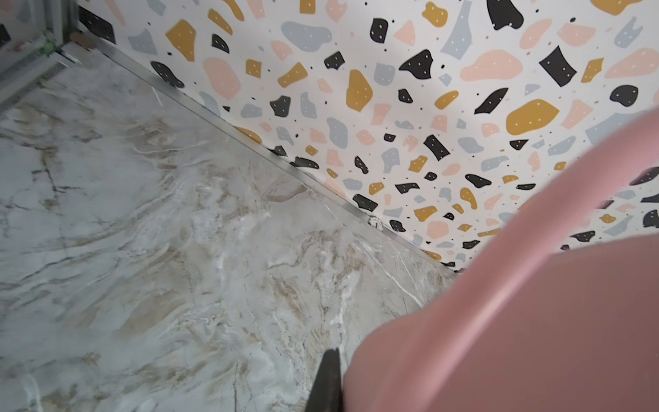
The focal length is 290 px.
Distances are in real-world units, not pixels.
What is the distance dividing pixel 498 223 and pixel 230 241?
1.695ft

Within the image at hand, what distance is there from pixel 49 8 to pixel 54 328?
1.204 ft

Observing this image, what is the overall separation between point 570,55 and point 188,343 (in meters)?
0.555

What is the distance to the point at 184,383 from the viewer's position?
0.334 m

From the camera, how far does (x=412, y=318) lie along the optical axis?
7.9 cm

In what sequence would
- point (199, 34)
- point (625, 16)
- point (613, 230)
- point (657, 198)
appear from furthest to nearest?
point (613, 230) → point (657, 198) → point (199, 34) → point (625, 16)

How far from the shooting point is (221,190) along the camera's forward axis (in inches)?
17.51

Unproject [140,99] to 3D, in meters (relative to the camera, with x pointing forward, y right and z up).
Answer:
(0.431, -0.261, 0.140)

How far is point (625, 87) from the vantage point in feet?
1.120

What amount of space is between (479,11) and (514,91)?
0.386ft

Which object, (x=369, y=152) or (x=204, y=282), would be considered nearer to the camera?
(x=204, y=282)

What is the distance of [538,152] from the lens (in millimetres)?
438

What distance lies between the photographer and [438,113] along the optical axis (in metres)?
0.426

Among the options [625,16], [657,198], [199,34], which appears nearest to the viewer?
[625,16]

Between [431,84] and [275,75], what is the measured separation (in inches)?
8.92

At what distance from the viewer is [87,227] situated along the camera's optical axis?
1.119 feet

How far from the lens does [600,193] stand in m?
0.064

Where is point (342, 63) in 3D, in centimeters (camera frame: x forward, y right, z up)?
(40.0, 1.9, 18.4)

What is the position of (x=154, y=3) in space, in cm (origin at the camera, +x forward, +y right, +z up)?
(39.4, -22.2, 24.4)

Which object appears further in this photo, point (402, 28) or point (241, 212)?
point (241, 212)

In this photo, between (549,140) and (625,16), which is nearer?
(625,16)

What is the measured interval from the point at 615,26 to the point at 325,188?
0.459m

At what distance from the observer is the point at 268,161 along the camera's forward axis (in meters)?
0.514
